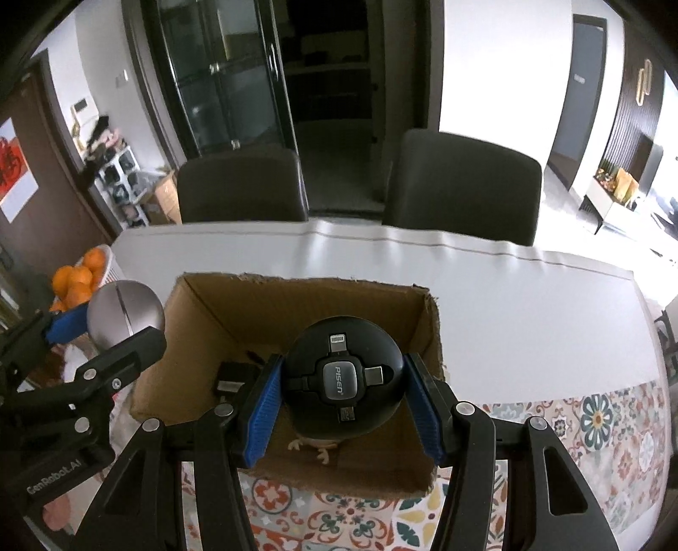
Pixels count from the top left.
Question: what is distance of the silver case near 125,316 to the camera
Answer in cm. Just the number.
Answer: 9.9

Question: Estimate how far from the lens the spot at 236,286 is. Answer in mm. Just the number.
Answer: 228

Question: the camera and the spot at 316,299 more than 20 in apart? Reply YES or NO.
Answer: NO

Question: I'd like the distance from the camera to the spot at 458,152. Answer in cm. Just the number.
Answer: 49.4

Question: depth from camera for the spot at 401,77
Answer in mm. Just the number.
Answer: 939

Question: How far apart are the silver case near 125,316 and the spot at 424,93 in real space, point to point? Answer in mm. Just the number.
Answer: 1387

